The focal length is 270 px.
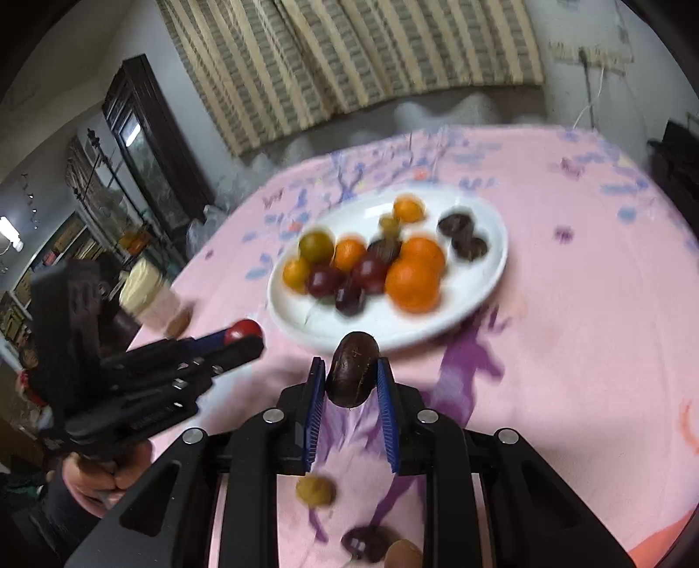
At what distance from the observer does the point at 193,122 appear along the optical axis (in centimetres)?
111.8

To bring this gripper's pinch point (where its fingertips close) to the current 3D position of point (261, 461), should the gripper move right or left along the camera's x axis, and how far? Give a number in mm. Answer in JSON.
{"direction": "left", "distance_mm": 24}

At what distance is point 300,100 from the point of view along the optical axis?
76.2 cm

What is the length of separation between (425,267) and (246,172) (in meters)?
1.344

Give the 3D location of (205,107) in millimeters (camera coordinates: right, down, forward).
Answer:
(-798, -1038, 1035)

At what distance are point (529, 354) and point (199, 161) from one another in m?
1.826

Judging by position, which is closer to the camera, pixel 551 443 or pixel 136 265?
pixel 551 443

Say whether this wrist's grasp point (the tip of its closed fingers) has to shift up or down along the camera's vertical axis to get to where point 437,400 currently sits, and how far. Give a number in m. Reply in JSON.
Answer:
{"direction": "down", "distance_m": 0.036}

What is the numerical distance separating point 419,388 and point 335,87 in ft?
3.111

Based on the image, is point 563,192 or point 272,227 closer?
point 563,192

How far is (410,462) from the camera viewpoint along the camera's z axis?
0.063 m

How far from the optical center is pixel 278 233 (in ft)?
1.489

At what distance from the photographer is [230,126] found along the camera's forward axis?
104.5 cm

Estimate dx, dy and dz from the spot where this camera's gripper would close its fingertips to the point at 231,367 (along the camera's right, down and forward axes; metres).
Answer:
(-0.076, 0.007, 0.023)

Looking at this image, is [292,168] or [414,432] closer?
[414,432]

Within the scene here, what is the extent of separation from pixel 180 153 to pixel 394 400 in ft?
5.783

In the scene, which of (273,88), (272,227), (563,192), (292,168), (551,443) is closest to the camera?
(551,443)

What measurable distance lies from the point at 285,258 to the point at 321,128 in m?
0.969

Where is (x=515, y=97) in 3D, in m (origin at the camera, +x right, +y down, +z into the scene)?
(0.591, -0.722, 0.627)

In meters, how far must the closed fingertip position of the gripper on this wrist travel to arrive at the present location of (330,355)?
0.111

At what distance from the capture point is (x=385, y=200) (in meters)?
0.353

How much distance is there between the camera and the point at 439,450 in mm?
61

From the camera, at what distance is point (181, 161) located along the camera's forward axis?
1.219 metres

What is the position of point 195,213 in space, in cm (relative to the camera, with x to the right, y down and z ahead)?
(-97.3, -52.7, 142.5)

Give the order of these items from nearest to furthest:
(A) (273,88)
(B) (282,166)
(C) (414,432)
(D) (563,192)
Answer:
(C) (414,432)
(D) (563,192)
(A) (273,88)
(B) (282,166)

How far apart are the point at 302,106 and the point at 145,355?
0.977 m

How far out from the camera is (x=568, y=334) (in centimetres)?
15.7
